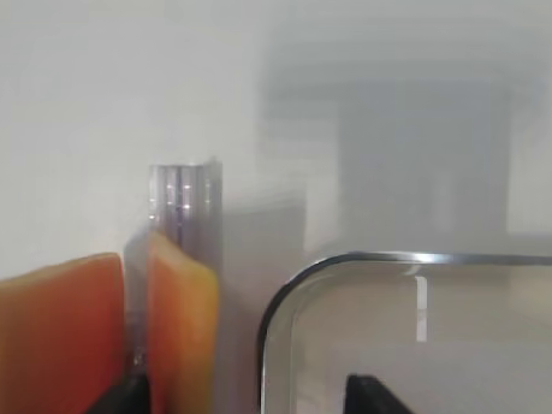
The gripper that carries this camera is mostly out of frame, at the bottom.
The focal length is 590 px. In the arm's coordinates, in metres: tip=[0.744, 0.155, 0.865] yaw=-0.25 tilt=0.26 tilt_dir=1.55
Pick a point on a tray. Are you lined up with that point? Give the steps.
Tray: pixel (272, 317)
Where the gripper would land: (258, 322)
Offset right in the picture ≈ 0.005 m
Offset up in the picture ≈ 0.002 m
Picture right, in the arm's axes = (cos(yaw), sin(yaw)) = (cos(-0.25), sin(-0.25)) = (0.969, -0.247)
Picture up, in the arm's axes = (-sin(yaw), cos(yaw)) = (0.247, 0.969)
Move = offset right * picture right + offset up * picture up = 0.005 * (0.969, -0.247) + 0.002 * (0.247, 0.969) = (0.005, 0.001) m
Goal = tip + move = (0.744, 0.155) + (0.005, 0.001) = (0.749, 0.156) m
Length of the move = sqrt(0.005^2 + 0.001^2) = 0.005 m
Lined up (within 0.02 m)? 0.005 < 0.02, so yes
